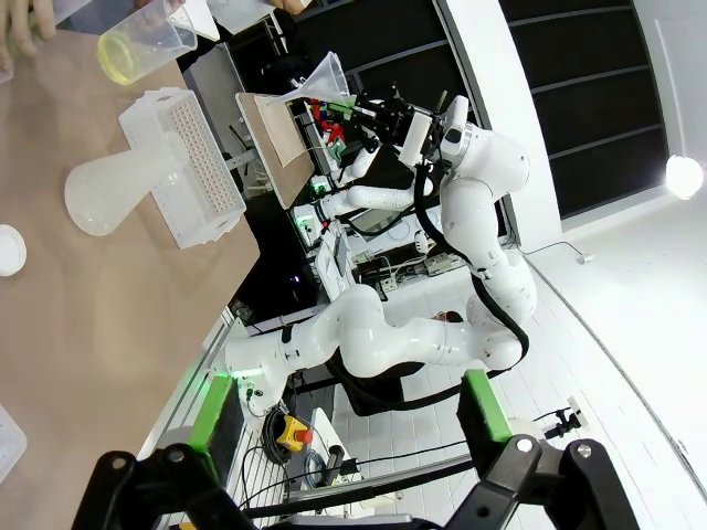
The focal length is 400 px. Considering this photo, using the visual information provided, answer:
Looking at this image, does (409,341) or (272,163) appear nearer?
(409,341)

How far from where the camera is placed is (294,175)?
2205 mm

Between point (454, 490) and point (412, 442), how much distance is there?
564 millimetres

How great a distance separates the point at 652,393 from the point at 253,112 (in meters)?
3.130

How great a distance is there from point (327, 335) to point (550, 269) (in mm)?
4020

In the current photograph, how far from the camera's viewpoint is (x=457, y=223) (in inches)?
25.64

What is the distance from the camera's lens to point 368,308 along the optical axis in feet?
2.907

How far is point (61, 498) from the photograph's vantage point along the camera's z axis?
267mm

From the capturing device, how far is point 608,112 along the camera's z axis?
13.661 feet

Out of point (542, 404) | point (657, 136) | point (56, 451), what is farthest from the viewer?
point (657, 136)

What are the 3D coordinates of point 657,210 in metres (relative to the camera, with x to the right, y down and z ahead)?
(4.069, -0.819, 4.176)

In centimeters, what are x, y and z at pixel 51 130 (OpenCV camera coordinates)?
(-40.4, -18.9, 40.2)

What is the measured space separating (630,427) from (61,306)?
2966 millimetres

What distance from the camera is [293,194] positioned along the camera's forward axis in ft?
6.787

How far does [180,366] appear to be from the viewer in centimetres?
56.0

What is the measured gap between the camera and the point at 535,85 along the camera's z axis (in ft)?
13.632

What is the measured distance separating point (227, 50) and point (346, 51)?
4.956 ft

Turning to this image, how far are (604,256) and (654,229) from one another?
89.4 cm

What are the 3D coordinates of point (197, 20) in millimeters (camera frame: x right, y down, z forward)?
(-520, -841, 1079)

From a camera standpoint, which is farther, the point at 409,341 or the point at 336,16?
the point at 336,16

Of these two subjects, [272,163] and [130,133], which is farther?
[272,163]

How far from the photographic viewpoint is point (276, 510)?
0.653 m

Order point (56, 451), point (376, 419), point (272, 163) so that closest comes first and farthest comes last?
point (56, 451)
point (272, 163)
point (376, 419)
